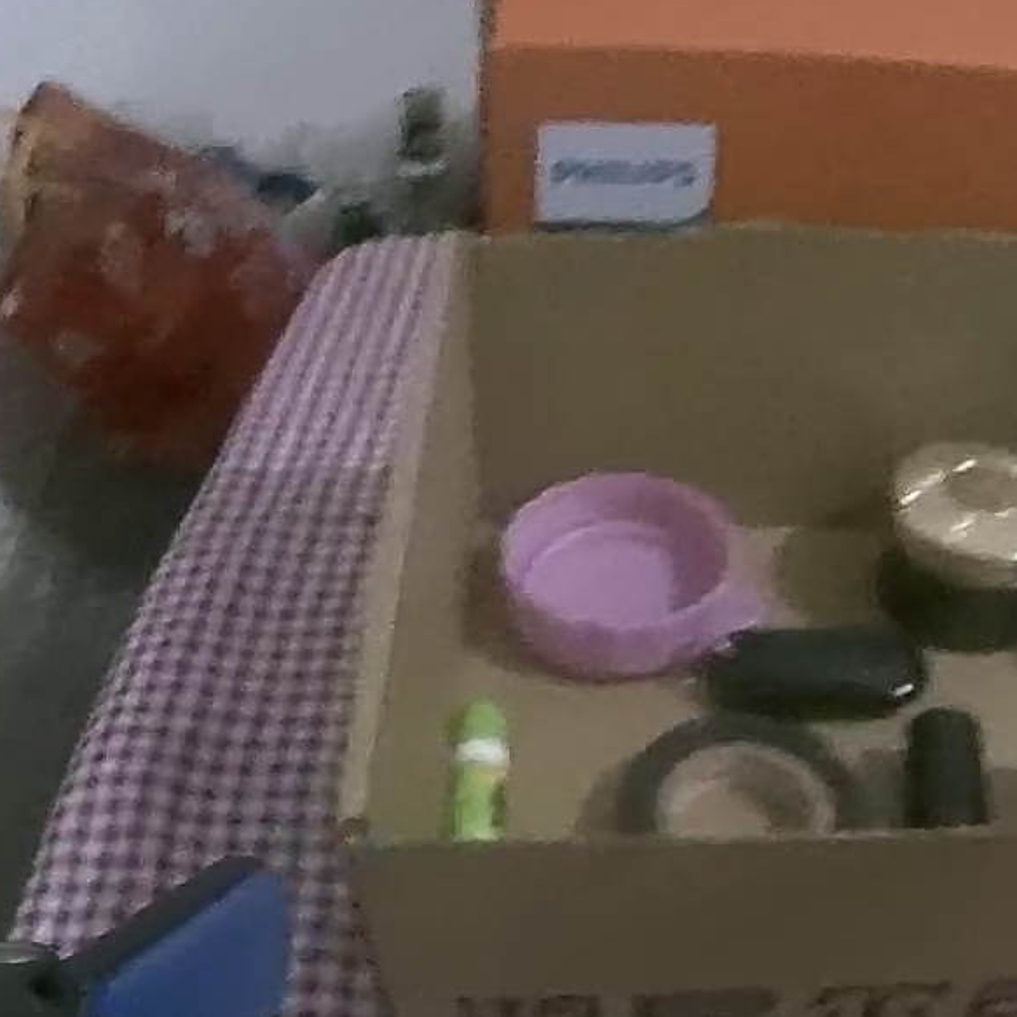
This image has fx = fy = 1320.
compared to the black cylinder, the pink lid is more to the left in this shot.
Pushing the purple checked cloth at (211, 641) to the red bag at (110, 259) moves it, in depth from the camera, farther
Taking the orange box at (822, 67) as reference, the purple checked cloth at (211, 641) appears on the left side in the photo.
